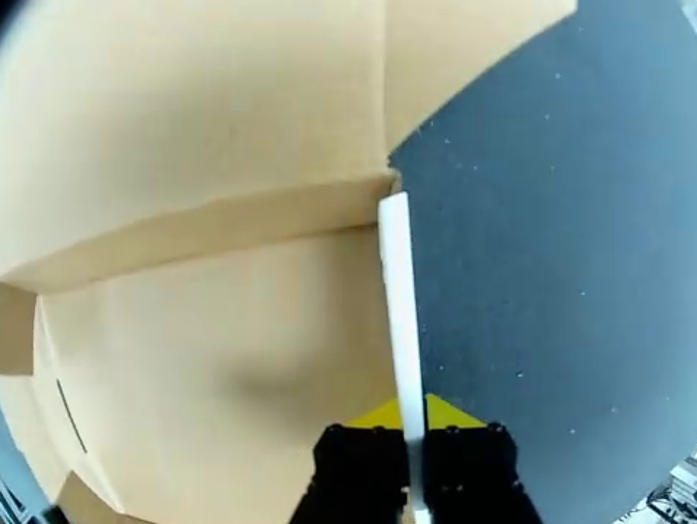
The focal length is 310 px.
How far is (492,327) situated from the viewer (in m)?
0.104

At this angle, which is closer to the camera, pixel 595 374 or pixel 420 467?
pixel 420 467

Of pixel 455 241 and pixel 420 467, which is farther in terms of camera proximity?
pixel 455 241

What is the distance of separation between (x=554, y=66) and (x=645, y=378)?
0.184 metres

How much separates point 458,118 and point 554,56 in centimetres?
7.7

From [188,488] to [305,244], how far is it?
127 mm

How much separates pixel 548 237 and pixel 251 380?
12.8 centimetres

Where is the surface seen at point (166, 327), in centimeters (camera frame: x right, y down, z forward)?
(-7.2, 2.4, 10.2)

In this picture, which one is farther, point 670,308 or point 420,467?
point 670,308

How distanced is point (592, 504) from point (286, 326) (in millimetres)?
227

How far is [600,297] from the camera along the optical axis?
0.340 feet

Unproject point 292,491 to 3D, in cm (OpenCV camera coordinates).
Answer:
(-3.0, 9.6, 10.3)

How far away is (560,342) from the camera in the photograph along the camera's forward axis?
0.104m

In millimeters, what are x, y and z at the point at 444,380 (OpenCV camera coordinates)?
(34, 44, 104)

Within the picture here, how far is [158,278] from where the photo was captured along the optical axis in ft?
0.340

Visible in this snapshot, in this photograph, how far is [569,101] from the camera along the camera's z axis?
103 mm

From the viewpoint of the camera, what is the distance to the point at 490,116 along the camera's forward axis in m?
0.103

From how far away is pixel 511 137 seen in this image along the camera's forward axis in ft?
0.339

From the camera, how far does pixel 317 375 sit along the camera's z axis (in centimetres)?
10.4

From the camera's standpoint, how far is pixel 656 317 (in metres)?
0.104

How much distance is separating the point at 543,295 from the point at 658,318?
0.097m
